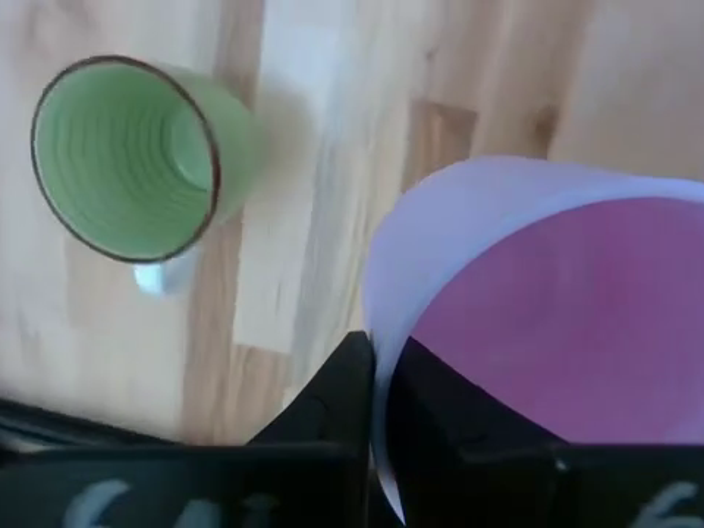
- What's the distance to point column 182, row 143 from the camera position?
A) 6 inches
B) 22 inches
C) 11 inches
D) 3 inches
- C
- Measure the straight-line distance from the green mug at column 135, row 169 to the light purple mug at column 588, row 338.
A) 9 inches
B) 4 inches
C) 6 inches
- A
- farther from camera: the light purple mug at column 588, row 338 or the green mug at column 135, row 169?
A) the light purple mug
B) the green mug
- B
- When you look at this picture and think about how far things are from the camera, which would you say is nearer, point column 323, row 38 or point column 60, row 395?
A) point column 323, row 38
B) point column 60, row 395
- A
